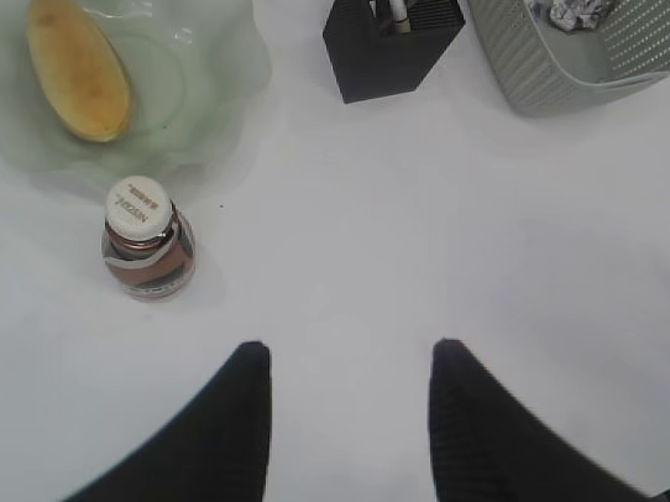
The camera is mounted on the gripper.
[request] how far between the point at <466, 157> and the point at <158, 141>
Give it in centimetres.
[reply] 26.7
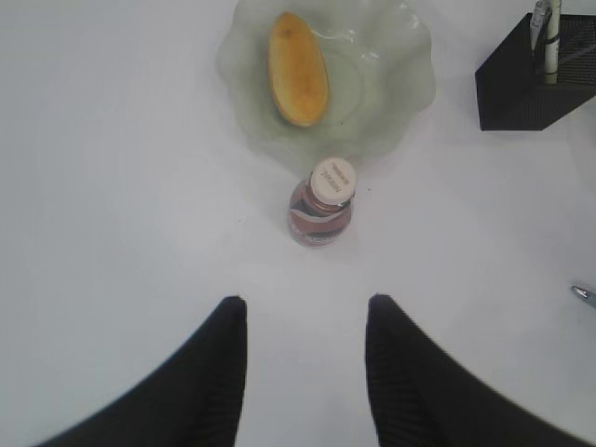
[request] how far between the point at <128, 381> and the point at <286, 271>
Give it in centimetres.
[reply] 18.1
